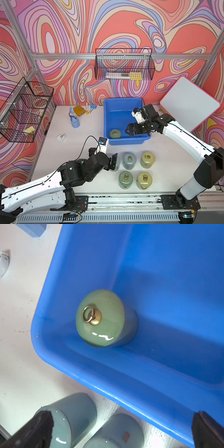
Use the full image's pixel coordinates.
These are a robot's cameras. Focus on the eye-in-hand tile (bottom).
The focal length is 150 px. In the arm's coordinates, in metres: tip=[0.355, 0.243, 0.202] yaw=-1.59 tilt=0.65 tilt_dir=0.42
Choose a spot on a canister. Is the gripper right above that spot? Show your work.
Canister: pixel (100, 318)
Where the gripper would land: (149, 389)
Offset right in the image ≈ -0.068 m
Offset up in the image ≈ 0.084 m
Image right, in the arm's axes = (cos(yaw), sin(yaw)) = (cos(-1.59), sin(-1.59)) = (-0.019, -1.000)
Image up, in the arm's axes = (-sin(yaw), cos(yaw)) = (1.000, -0.019)
Move = offset right × image right + offset up × image up = -0.068 × (-0.019, -1.000) + 0.084 × (1.000, -0.019) = (0.085, 0.066) m
Goal = tip + move = (0.355, 0.243) + (0.085, 0.066) = (0.440, 0.309) m
Length of the move = √(0.085² + 0.066²) = 0.108 m
Lined up (within 0.02 m)? 0.108 ≥ 0.02, so no
